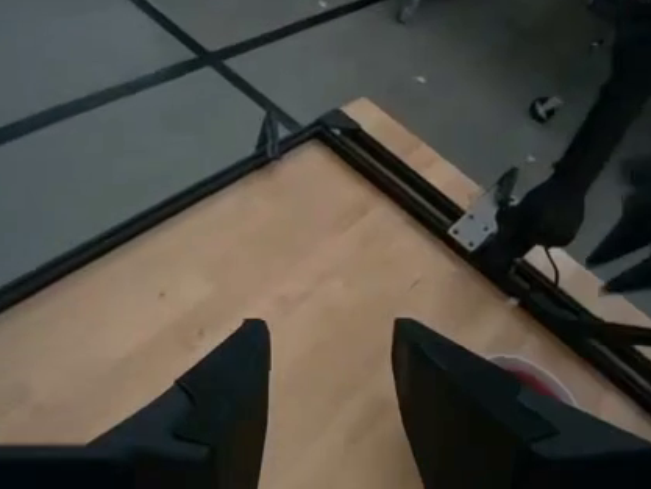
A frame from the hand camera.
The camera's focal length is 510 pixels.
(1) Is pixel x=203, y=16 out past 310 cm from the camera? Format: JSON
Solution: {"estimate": false}
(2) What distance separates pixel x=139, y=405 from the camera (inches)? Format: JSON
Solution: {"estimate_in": 20.8}
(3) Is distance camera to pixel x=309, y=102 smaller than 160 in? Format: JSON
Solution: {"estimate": true}
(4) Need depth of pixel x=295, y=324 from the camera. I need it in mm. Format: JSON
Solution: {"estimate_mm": 657}
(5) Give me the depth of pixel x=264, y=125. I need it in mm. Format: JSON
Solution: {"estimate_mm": 842}
